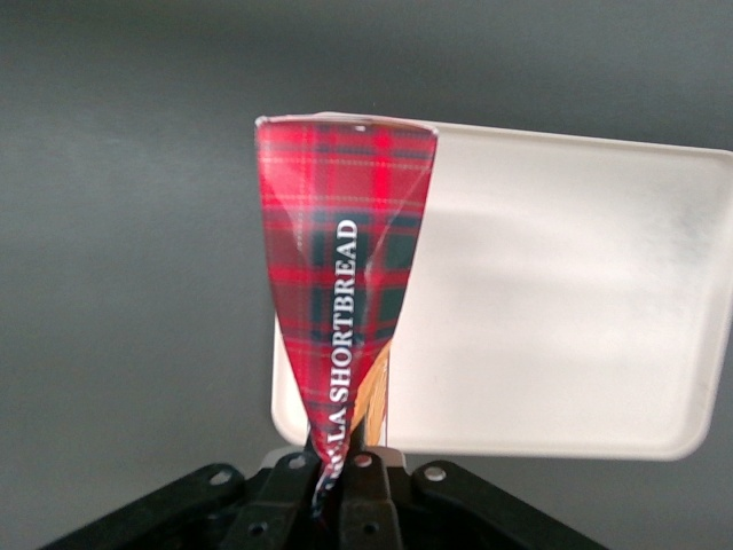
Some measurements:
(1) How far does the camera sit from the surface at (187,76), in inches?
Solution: Roughly 12.8 in from the viewpoint.
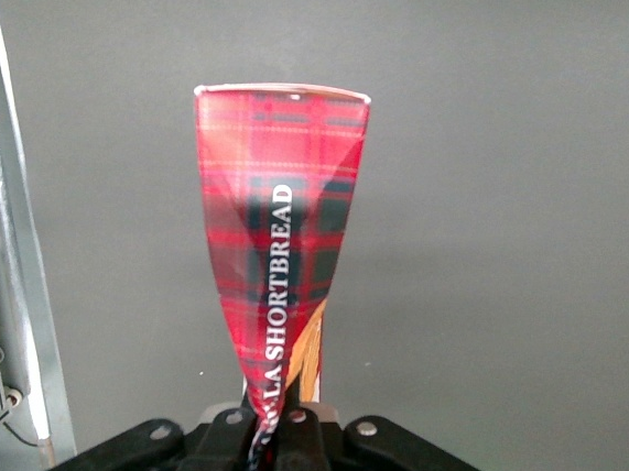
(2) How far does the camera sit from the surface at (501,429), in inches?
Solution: Roughly 22.3 in from the viewpoint.
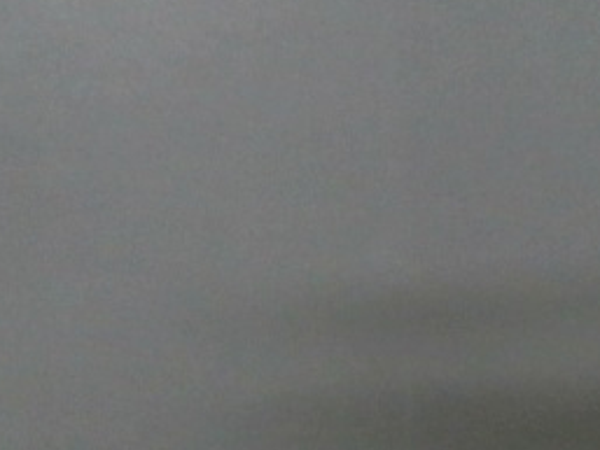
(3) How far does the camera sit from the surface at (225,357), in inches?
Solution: Roughly 23.6 in from the viewpoint.
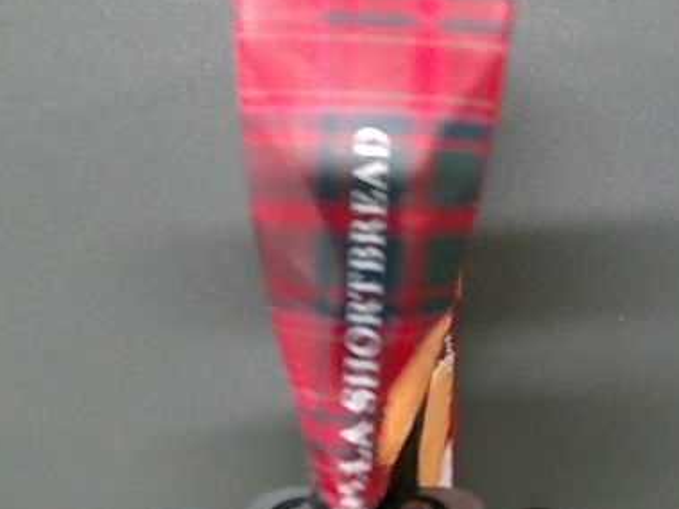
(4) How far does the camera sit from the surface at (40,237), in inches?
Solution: Roughly 9.0 in from the viewpoint.
